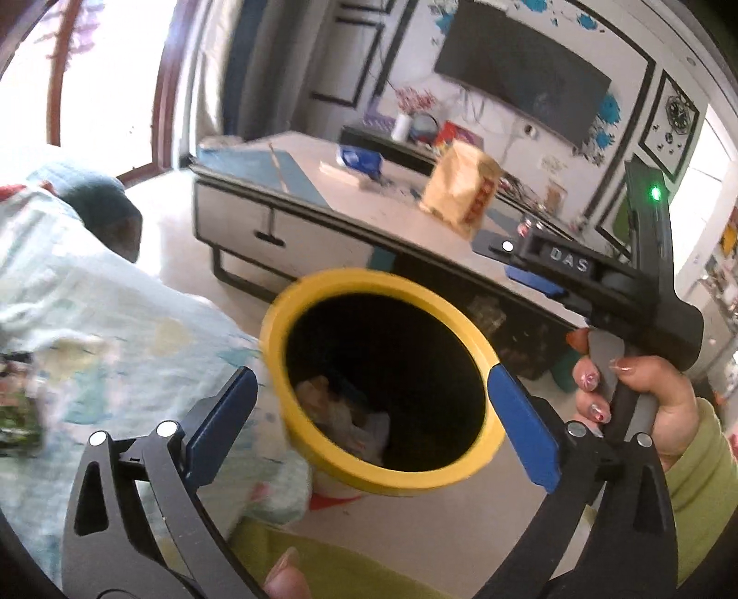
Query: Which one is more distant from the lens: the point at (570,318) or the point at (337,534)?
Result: Comparing how far the point at (570,318) and the point at (337,534) are from the camera, the farther is the point at (570,318).
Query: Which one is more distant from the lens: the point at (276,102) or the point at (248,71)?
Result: Comparing how far the point at (276,102) and the point at (248,71) are from the camera, the farther is the point at (276,102).
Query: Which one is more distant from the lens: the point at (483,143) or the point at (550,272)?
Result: Comparing how far the point at (483,143) and the point at (550,272) are from the camera, the farther is the point at (483,143).
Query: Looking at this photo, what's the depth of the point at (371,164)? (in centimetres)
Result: From the lens, the point at (371,164) is about 91.3 centimetres away.
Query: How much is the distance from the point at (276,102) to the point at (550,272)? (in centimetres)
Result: A string stretched from the point at (276,102) to the point at (550,272) would measure 229.6 centimetres.
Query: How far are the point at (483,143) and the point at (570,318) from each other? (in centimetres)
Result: The 3D distance between the point at (483,143) and the point at (570,318) comes to 168.4 centimetres.
